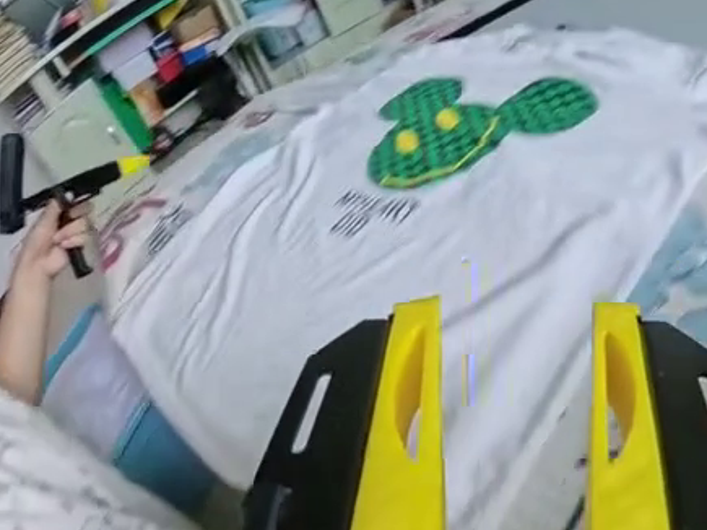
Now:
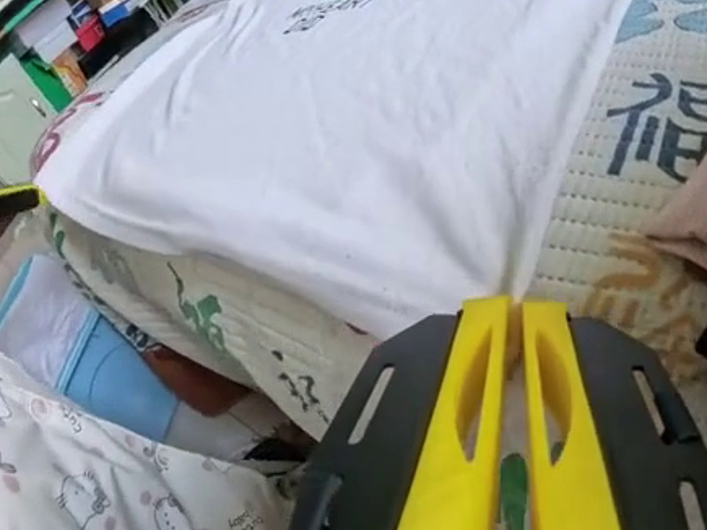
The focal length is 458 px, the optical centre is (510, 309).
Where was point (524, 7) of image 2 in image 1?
[541, 280]
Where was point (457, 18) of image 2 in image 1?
[480, 284]
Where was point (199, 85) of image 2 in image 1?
[252, 271]
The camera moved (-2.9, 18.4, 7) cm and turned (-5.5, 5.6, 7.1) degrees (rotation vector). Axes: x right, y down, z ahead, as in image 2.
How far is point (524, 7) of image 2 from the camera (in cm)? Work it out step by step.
Match in image 1: (541, 280)
Lens distortion: too large to triangulate
Depth ≈ 33.3 cm
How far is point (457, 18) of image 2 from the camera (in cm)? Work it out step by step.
Match in image 1: (480, 284)
Lens distortion: too large to triangulate
Depth ≈ 33.5 cm
